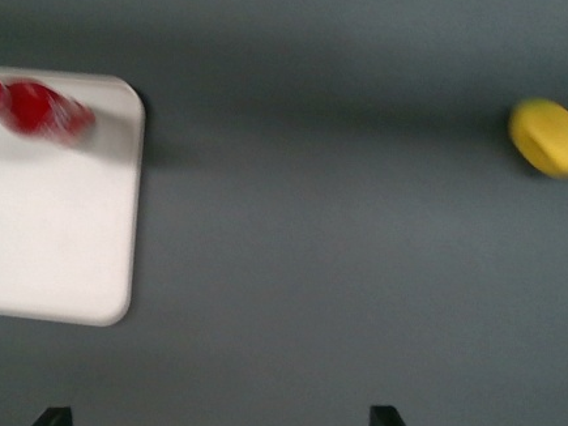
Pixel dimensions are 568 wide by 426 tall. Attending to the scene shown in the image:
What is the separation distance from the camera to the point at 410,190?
570 millimetres

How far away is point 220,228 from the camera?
56.3 centimetres

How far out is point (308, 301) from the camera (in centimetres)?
56.7

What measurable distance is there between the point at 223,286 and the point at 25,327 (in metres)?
0.236

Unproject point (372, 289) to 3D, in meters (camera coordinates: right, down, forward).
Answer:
(0.099, 0.086, 0.568)

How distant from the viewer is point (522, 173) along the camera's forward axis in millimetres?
573

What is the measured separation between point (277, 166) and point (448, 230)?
0.202 metres

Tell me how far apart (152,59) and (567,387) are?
1.946ft

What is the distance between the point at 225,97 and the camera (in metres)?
0.564

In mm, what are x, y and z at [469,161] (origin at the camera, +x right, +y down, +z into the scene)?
(203, -56, 572)

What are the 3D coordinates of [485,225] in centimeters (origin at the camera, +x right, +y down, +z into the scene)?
(22.1, 1.4, 57.2)

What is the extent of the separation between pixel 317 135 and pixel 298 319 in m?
0.207

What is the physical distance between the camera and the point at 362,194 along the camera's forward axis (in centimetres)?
56.8

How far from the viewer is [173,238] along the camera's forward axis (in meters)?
0.561

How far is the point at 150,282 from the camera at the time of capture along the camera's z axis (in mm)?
561

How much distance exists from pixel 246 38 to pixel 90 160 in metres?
0.220

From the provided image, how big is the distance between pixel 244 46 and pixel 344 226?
22.8 centimetres

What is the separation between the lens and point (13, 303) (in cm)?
55.3
